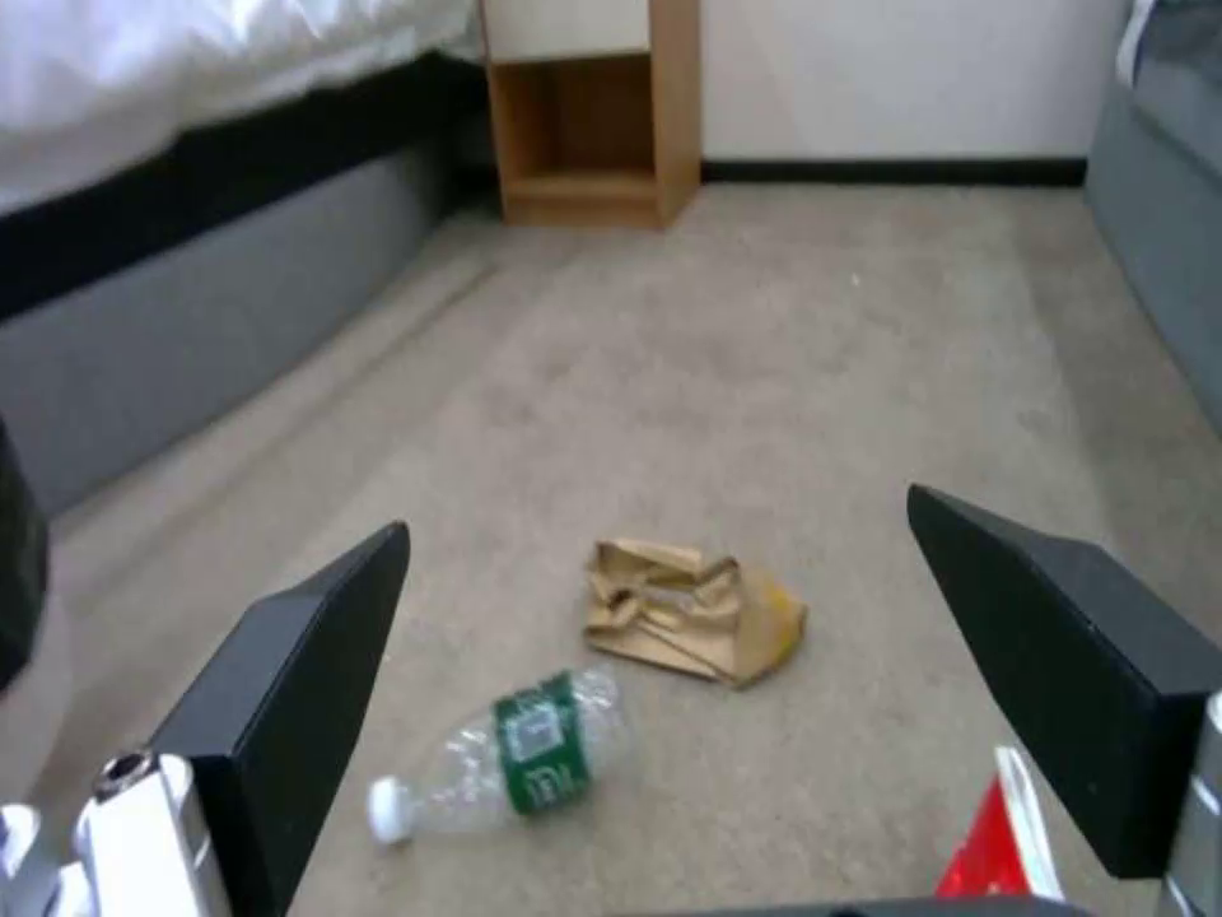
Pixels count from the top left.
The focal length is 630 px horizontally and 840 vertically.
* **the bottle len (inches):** 7.0
